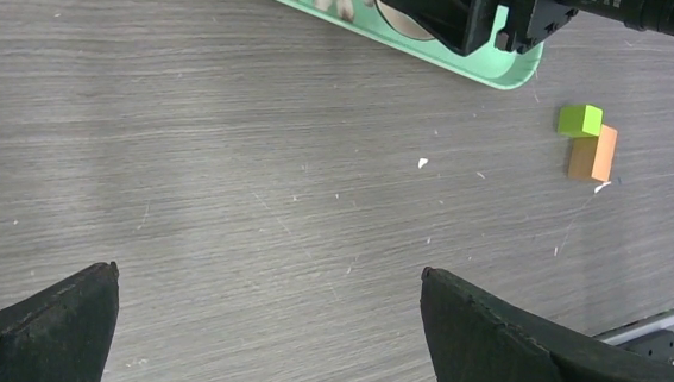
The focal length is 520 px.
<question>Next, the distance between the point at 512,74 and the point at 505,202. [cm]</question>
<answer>11.0</answer>
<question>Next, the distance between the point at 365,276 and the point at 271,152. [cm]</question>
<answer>12.1</answer>
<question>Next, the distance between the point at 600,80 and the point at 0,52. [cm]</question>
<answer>51.5</answer>
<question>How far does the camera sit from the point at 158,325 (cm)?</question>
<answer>30.9</answer>
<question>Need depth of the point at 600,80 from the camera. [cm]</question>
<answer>53.4</answer>
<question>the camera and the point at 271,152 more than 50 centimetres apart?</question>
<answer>No</answer>
